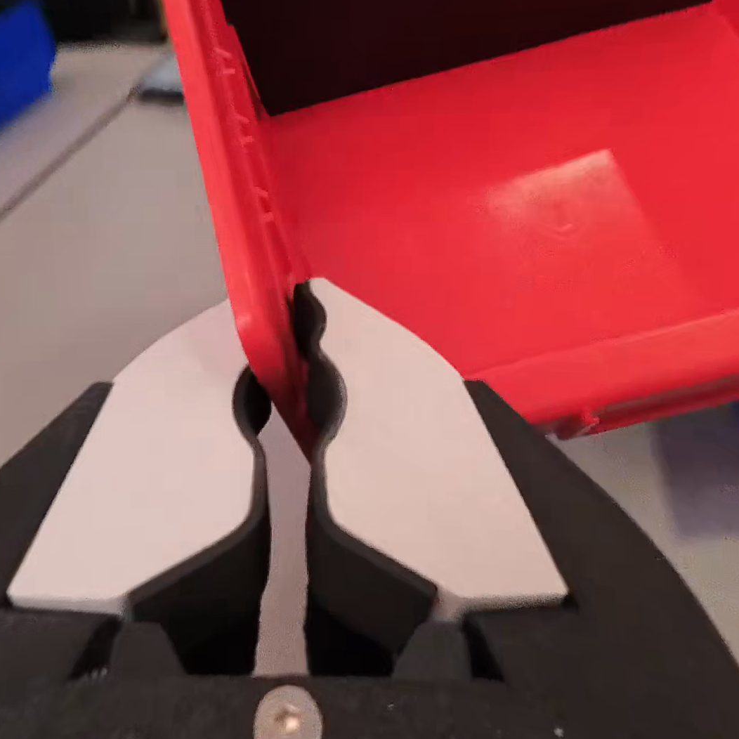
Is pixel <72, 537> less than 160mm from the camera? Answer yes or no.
Yes
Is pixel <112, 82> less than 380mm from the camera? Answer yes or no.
No
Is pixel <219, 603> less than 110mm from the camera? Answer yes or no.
Yes
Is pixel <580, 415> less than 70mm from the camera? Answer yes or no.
No
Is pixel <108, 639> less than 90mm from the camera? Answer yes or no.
Yes
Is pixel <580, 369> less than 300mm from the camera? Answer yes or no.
Yes
